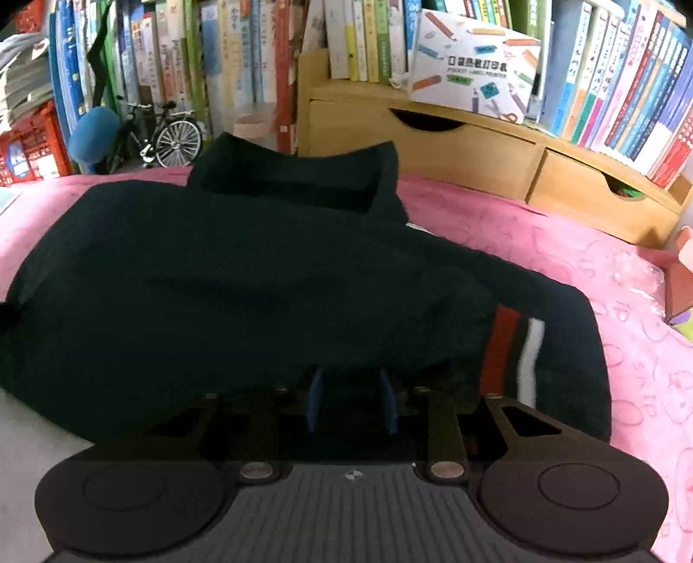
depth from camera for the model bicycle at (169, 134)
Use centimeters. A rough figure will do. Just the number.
30

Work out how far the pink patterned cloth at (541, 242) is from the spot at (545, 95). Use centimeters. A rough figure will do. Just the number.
16

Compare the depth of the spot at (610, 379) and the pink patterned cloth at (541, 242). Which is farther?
pink patterned cloth at (541, 242)

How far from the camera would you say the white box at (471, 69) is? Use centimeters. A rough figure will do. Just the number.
22

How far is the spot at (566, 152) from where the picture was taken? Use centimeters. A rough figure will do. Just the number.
25

